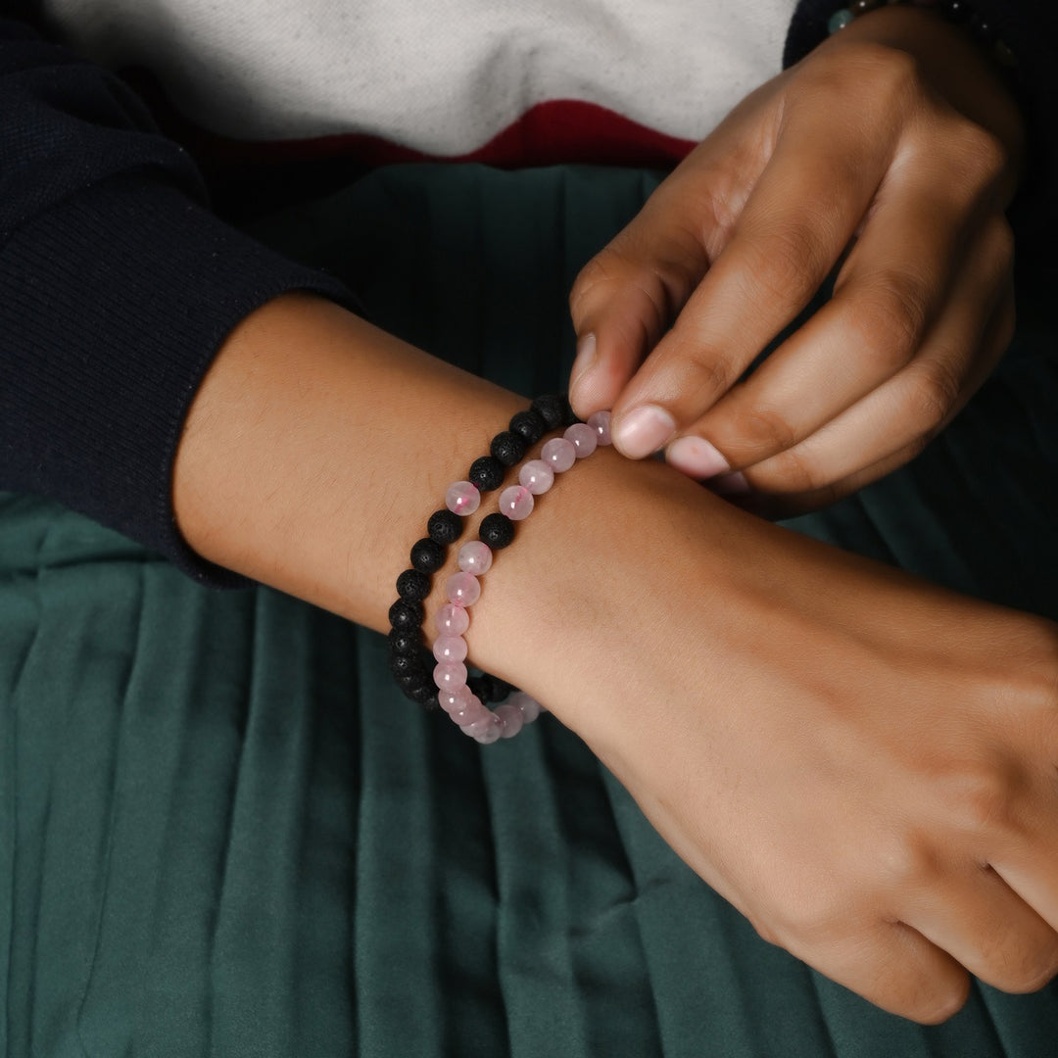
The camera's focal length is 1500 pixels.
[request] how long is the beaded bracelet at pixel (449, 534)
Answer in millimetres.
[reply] 71
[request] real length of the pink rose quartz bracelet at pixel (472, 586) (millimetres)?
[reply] 76
